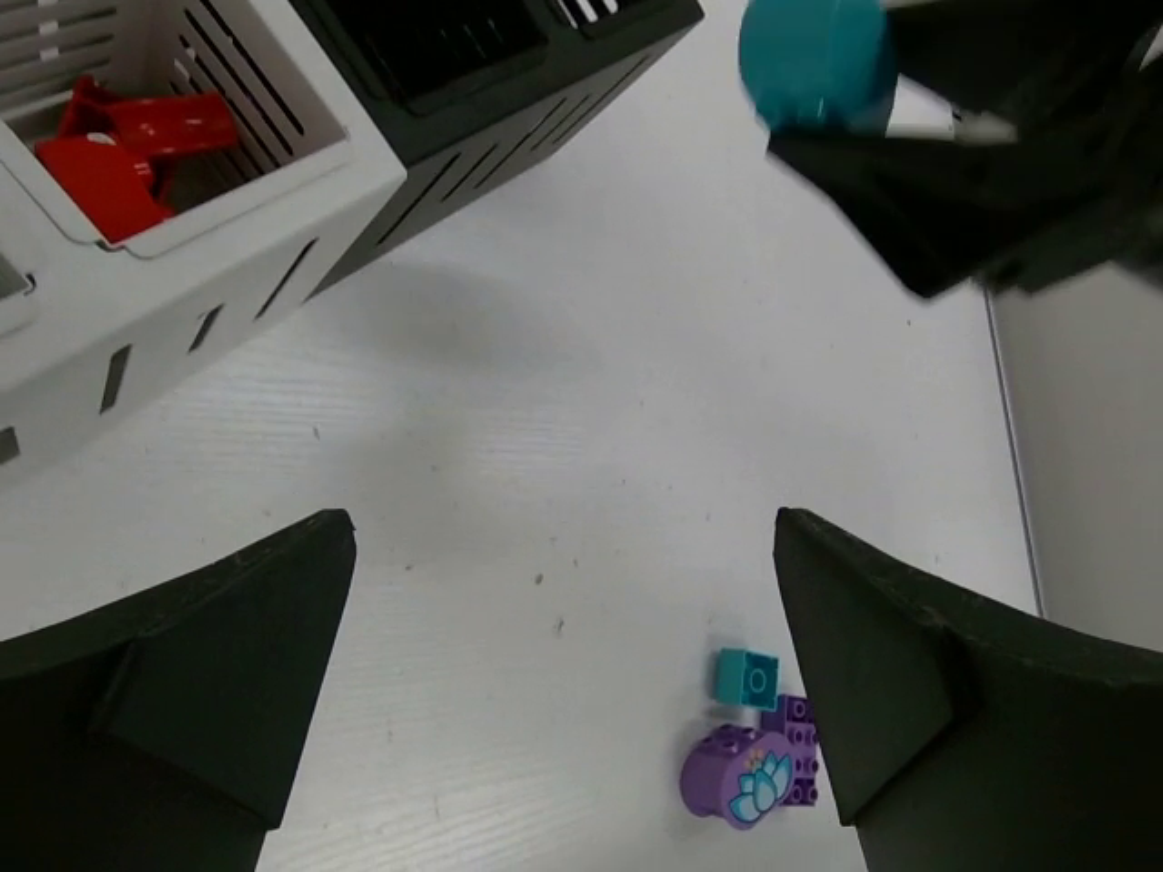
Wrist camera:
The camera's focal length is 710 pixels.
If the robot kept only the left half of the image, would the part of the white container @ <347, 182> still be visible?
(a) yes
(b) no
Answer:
a
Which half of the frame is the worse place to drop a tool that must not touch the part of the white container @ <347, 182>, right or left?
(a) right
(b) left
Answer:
b
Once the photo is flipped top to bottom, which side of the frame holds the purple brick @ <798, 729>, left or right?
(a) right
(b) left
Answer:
a
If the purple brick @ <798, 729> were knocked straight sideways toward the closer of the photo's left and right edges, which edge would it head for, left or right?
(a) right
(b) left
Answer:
a
